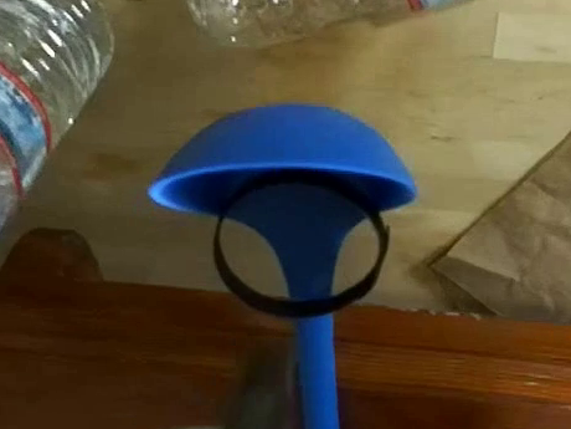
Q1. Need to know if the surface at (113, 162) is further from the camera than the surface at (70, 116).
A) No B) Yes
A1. B)

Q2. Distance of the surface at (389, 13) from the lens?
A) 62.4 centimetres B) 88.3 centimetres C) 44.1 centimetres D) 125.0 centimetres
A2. C)

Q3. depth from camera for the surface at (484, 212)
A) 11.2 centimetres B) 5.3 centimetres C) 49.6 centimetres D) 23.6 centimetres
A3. C)

